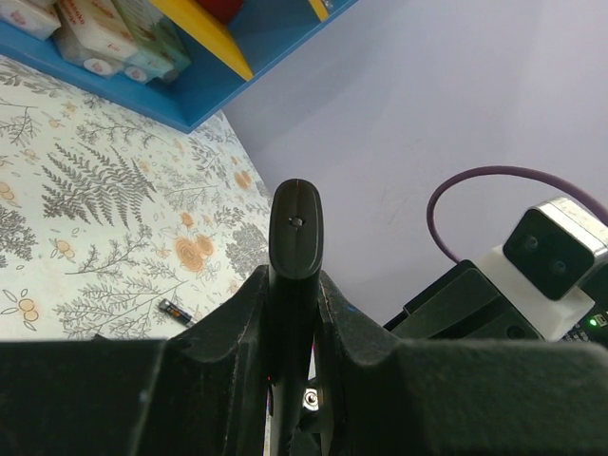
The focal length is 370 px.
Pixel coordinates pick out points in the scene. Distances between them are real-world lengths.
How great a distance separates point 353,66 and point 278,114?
0.185 metres

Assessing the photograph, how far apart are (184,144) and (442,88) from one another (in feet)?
1.631

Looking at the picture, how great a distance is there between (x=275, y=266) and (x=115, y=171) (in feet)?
1.215

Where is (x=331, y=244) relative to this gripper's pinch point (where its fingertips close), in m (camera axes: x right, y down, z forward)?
(0.076, 0.011, 0.663)

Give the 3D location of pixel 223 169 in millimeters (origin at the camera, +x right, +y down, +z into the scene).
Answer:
(-126, -107, 647)

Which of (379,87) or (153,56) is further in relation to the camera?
(379,87)

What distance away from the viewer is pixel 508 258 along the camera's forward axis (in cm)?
21.4

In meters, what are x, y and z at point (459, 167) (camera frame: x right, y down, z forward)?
(0.317, -0.124, 0.721)

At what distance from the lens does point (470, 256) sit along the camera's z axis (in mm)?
731

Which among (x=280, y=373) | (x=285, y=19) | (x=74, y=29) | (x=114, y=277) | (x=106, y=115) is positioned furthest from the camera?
(x=285, y=19)

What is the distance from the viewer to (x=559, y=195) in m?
0.672

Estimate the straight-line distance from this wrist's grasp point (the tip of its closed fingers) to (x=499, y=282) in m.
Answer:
0.130

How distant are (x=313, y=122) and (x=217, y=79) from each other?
28.1 cm

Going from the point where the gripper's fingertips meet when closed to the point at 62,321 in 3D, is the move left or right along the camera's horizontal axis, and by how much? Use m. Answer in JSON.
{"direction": "left", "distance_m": 0.165}

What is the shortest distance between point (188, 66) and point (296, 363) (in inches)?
23.14

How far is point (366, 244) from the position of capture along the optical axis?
0.790 metres

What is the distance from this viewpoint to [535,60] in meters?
0.663

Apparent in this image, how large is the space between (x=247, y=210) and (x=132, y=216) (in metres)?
0.274

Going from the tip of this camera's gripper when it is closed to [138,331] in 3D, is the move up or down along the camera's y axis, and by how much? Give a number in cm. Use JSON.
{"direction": "down", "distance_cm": 6.6}

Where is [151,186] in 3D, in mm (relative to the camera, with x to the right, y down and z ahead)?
(-171, -53, 438)

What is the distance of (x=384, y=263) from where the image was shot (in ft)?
2.569

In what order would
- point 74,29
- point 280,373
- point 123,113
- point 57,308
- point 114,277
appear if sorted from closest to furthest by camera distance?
point 280,373, point 57,308, point 114,277, point 74,29, point 123,113

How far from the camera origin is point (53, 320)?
0.256 m

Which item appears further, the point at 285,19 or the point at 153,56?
the point at 285,19

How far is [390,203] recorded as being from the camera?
2.517 feet

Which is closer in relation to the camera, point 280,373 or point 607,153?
point 280,373

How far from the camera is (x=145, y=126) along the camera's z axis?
498mm
